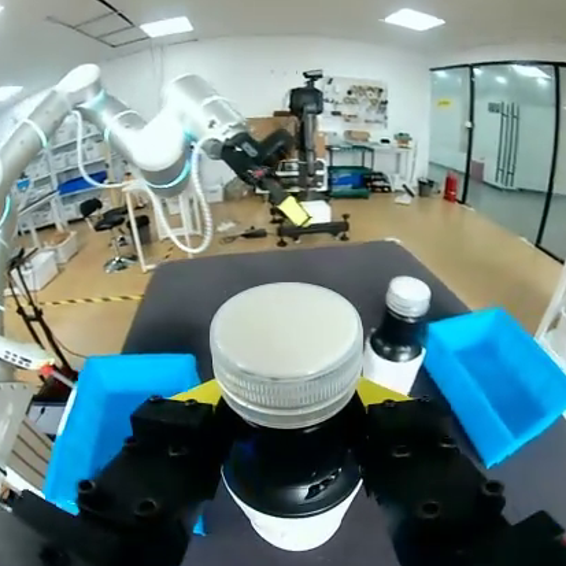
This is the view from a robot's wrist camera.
<question>Would the bottle at pixel 394,347 be right of centre in a horizontally flipped copy of this image?</question>
<answer>No</answer>
<question>Would rotating the camera to the right push the bottle at pixel 394,347 further from the centre of view?</question>
<answer>No</answer>
<question>If a portrait-mode effect kept the foreground crisp and blurred the background, which of the bottle at pixel 394,347 or the white cap at pixel 284,337 would end up blurrier?</question>
<answer>The bottle</answer>
